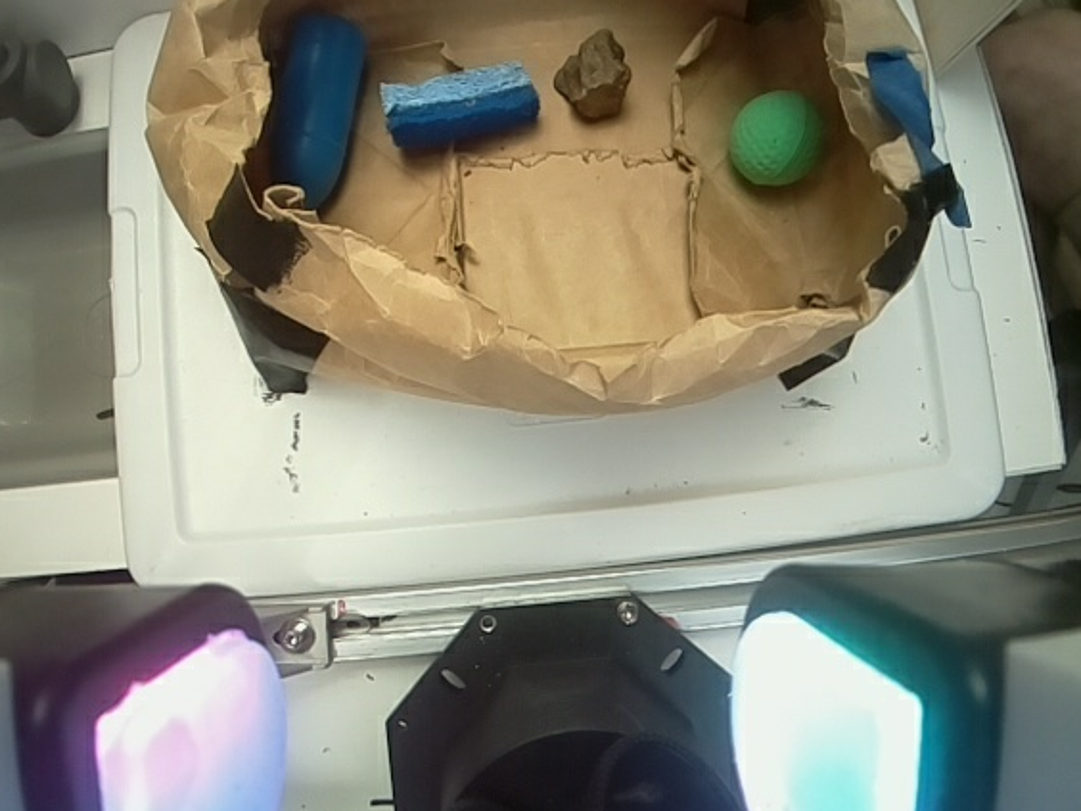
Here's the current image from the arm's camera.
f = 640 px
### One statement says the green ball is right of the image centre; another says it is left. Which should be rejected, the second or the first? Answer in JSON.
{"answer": "the second"}

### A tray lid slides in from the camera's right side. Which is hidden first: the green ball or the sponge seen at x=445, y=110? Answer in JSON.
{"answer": "the green ball"}

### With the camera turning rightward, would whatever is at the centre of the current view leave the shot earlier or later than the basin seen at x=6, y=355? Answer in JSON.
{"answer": "later"}

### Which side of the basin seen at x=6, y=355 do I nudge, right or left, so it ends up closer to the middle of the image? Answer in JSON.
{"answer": "left"}

